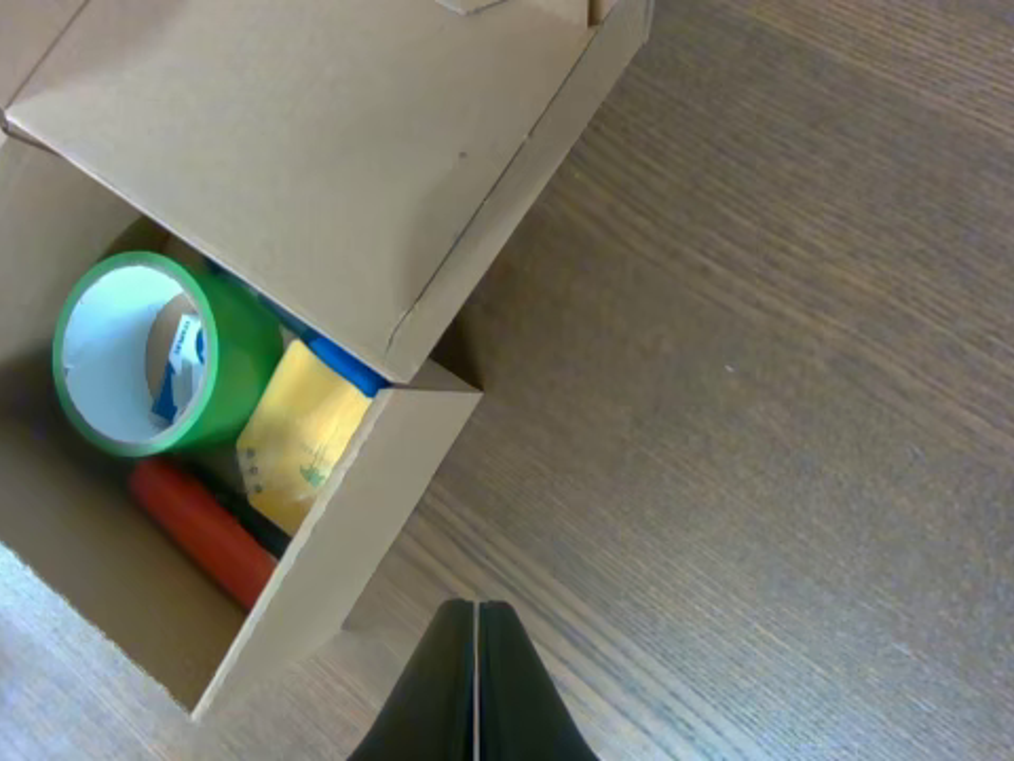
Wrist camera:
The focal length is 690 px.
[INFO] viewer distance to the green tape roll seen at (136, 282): 316 millimetres
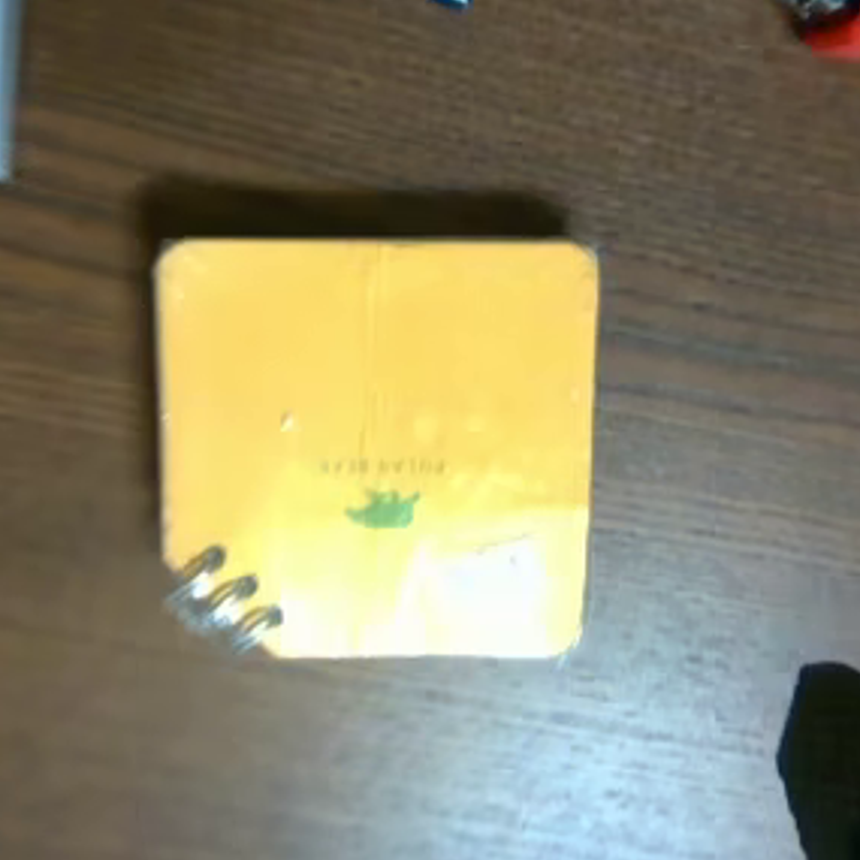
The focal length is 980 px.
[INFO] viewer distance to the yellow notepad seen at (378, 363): 180 millimetres
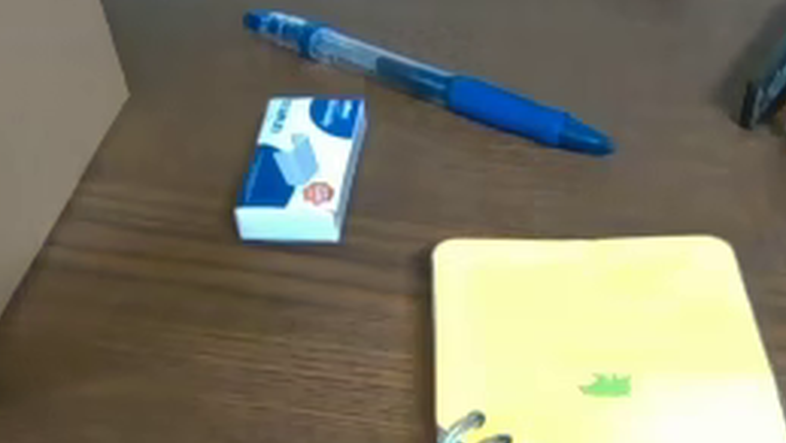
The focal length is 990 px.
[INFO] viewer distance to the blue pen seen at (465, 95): 319 millimetres
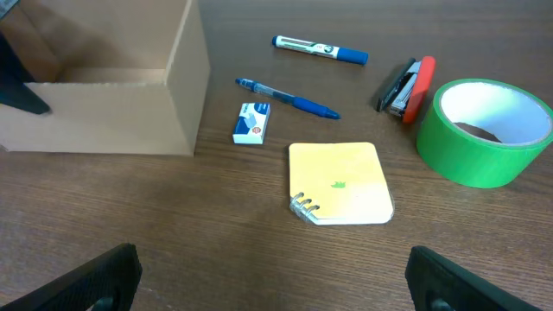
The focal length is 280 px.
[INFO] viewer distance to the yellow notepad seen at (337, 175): 245 millimetres
